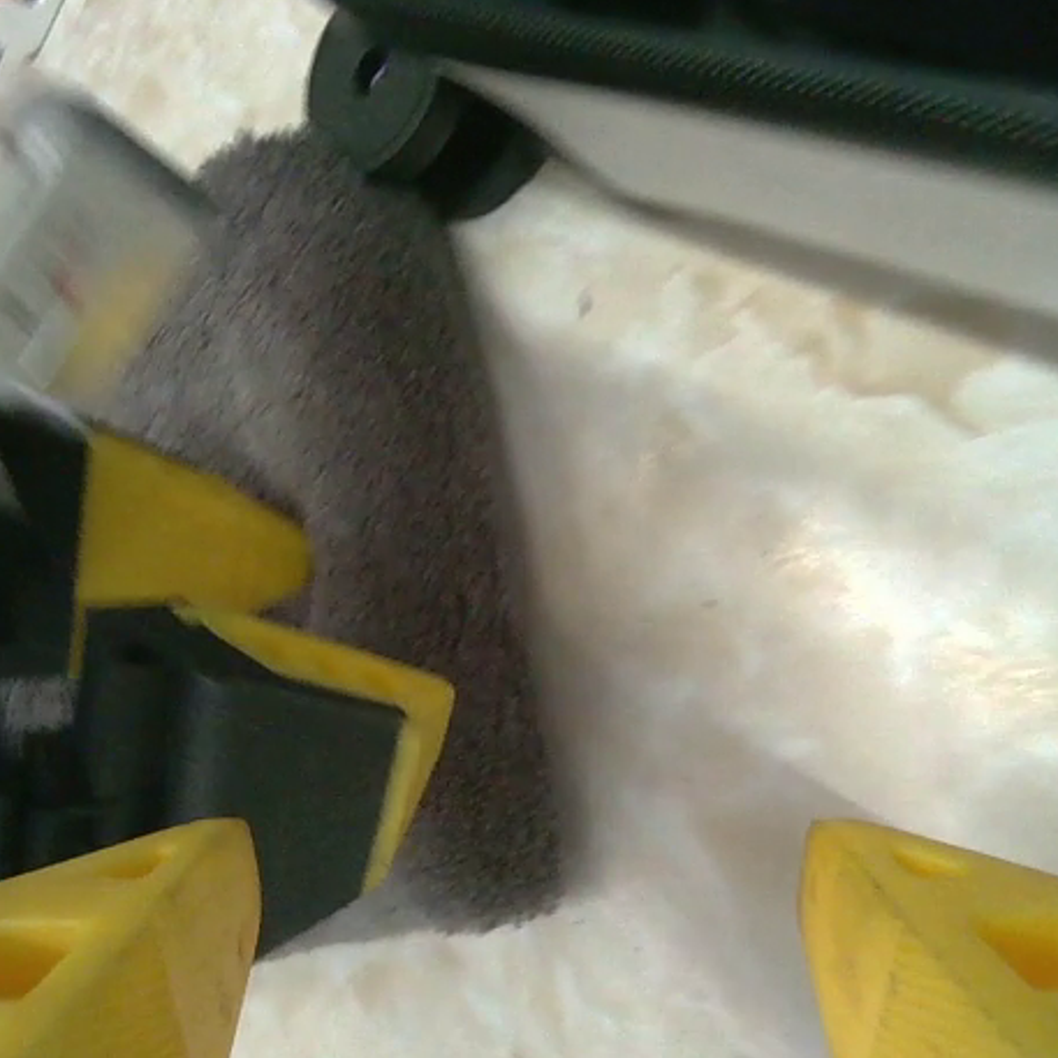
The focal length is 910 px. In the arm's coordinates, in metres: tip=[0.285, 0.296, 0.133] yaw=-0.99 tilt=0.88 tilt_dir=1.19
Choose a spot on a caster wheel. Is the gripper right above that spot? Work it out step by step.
Caster wheel: at (413, 128)
Where the gripper would land: (851, 801)
Offset right in the picture ≈ -0.082 m
Offset up in the picture ≈ 0.165 m
Picture right, in the arm's axes = (cos(yaw), sin(yaw)) = (cos(-0.99), sin(-0.99)) = (0.549, -0.836)
Picture up, in the arm's axes = (-sin(yaw), cos(yaw)) = (0.836, 0.549)
Move = offset right * picture right + offset up * picture up = -0.082 * (0.549, -0.836) + 0.165 * (0.836, 0.549) = (0.093, 0.159) m
Target = tip + move = (0.285, 0.296) + (0.093, 0.159) = (0.378, 0.455) m
Distance to move = sqrt(0.093^2 + 0.159^2) = 0.184 m
Lined up (within 0.02 m)? 0.184 >= 0.02, so no
